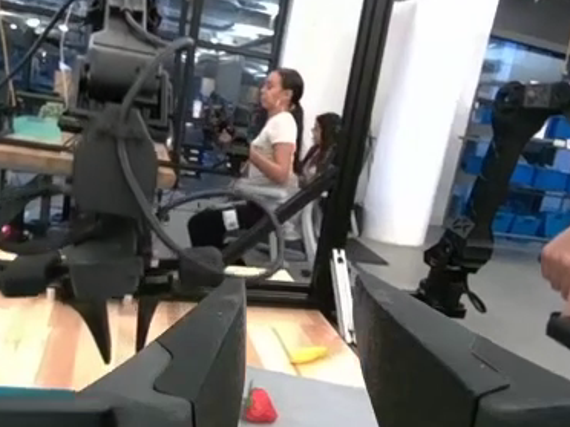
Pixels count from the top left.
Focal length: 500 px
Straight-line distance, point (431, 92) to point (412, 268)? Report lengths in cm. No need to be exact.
158
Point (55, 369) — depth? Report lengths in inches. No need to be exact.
20
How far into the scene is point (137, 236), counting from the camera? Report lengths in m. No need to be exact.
0.36
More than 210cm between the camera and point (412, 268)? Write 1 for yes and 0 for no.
1
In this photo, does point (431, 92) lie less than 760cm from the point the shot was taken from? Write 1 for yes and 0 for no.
1
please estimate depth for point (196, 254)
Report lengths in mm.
435
